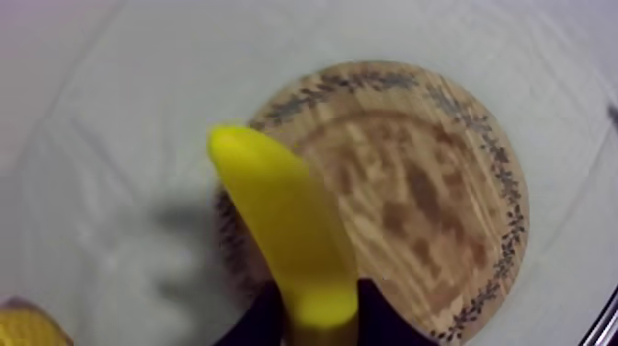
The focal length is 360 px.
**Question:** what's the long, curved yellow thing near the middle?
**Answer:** looks like a banana

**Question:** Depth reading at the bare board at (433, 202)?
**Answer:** 0.346 meters

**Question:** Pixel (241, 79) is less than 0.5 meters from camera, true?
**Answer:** Yes

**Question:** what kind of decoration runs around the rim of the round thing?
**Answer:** it has a ring of dark leafy vines around the edge.

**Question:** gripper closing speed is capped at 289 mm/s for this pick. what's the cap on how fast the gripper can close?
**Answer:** 289 mm/s

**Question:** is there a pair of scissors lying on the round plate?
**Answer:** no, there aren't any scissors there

